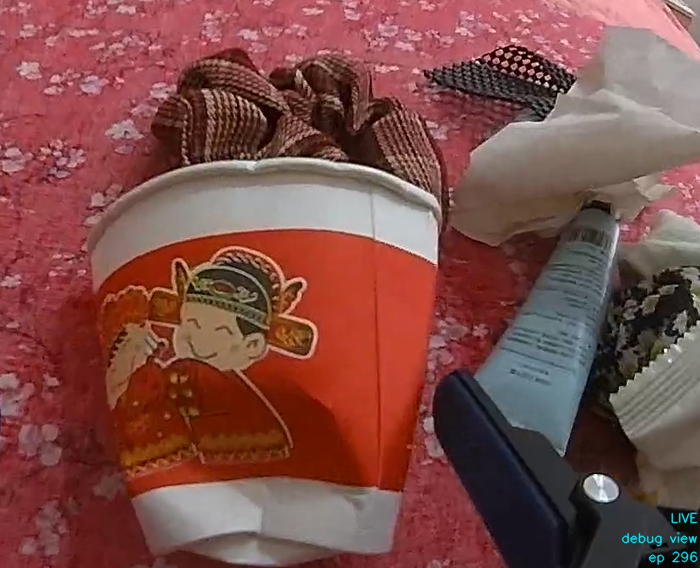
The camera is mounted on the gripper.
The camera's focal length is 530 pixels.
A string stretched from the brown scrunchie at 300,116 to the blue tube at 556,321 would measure 0.106 metres.
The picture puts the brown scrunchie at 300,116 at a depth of 0.166 metres.
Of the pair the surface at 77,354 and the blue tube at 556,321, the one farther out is the blue tube at 556,321.
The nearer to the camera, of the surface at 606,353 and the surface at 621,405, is the surface at 621,405.
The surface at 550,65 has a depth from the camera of 0.257 metres.
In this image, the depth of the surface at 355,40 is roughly 0.250 metres.
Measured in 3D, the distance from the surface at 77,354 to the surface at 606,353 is 0.158 metres.
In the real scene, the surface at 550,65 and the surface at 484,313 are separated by 0.165 metres, point to point.
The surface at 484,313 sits 0.174 metres from the camera.
